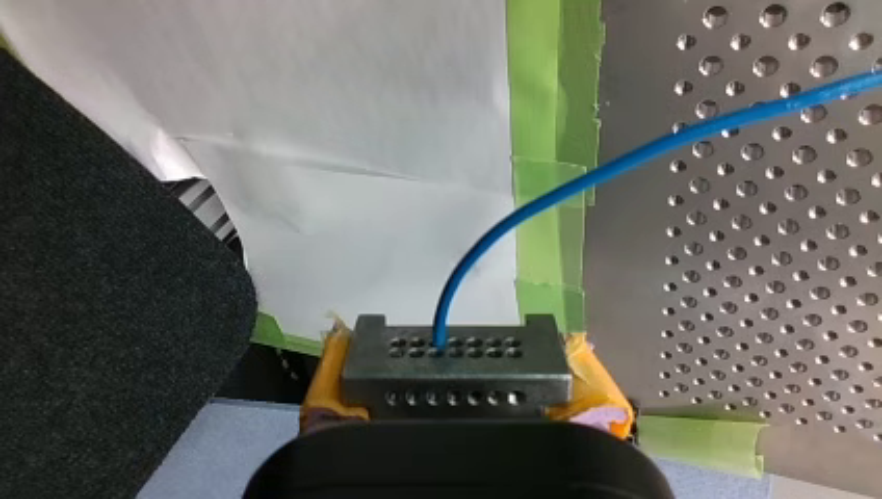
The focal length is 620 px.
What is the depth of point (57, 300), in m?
0.426
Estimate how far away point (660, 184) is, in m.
0.302
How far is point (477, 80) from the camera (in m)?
0.303
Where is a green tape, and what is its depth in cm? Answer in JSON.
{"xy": [712, 443], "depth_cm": 41.2}
